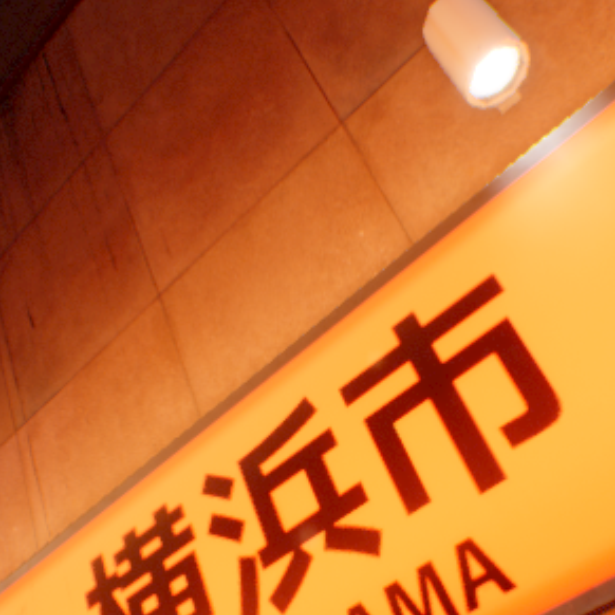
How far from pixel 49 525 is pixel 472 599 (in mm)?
2964

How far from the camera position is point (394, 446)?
2734mm

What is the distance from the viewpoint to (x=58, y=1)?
6.49 meters

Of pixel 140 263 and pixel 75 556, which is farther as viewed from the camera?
pixel 140 263

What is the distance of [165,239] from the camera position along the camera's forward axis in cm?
443

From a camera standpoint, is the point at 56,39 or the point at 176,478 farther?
the point at 56,39

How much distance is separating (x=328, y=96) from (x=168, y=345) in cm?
166

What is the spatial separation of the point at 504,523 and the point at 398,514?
17.5 inches

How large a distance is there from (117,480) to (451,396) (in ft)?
7.41

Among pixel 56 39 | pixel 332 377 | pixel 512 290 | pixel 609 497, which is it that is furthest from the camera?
pixel 56 39

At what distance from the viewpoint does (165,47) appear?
5102mm

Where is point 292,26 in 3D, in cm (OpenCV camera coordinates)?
(-7, -158, 435)

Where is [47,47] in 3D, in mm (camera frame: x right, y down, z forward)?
(-2097, -2035, 6183)

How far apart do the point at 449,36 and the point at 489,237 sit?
838mm

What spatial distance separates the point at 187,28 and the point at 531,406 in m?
3.73

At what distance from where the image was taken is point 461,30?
2.95 m

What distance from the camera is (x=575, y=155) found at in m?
2.72

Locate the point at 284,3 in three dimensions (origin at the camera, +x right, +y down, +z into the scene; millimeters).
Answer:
(-117, -1749, 4467)

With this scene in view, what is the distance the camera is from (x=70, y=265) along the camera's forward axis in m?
4.99

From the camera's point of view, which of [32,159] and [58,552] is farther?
[32,159]

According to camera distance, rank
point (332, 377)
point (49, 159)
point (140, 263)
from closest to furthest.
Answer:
point (332, 377)
point (140, 263)
point (49, 159)

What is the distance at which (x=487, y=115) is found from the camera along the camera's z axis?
3287mm

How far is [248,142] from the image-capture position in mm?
4253
